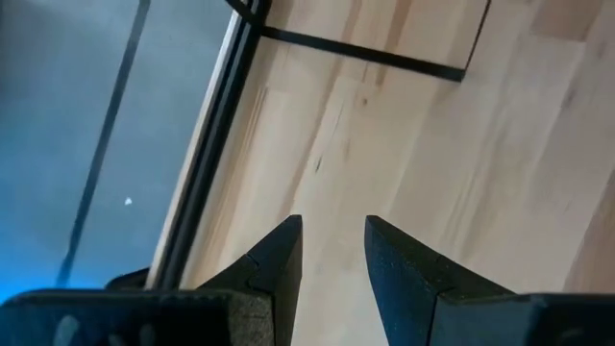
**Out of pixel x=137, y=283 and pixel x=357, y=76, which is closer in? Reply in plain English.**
Depth-wise, of pixel x=137, y=283 and pixel x=357, y=76, the nearer is pixel x=357, y=76.

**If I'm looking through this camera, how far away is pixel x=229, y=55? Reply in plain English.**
From the viewpoint of this photo, pixel x=229, y=55 is 31.9 centimetres away.

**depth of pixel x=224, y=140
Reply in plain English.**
The camera is separated from pixel x=224, y=140 by 33.1 centimetres.

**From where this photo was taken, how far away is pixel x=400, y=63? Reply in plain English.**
Pixel x=400, y=63 lies at roughly 27.6 centimetres from the camera.

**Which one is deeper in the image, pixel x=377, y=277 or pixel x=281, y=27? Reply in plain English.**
Of pixel x=281, y=27 and pixel x=377, y=277, the camera is farther from pixel x=281, y=27.

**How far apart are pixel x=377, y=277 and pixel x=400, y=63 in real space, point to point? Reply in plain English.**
The segment joining pixel x=377, y=277 and pixel x=400, y=63 has a length of 23.3 centimetres.

